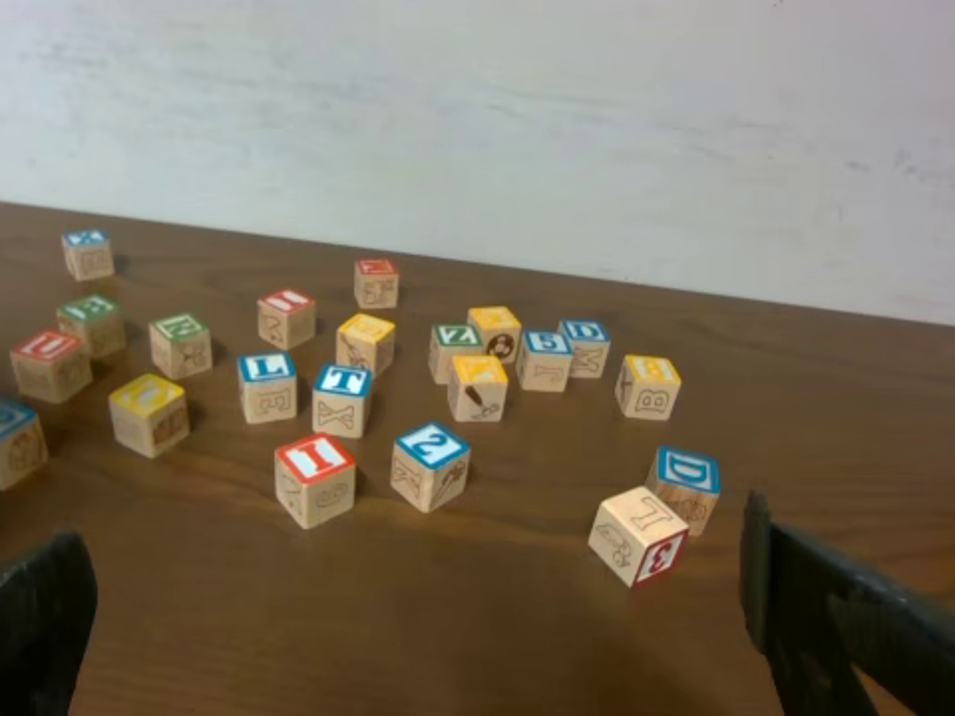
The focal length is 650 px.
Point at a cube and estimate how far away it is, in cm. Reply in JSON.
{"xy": [641, 530], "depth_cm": 29.7}
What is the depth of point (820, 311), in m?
0.599
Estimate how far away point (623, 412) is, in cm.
42.7
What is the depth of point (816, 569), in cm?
8.2
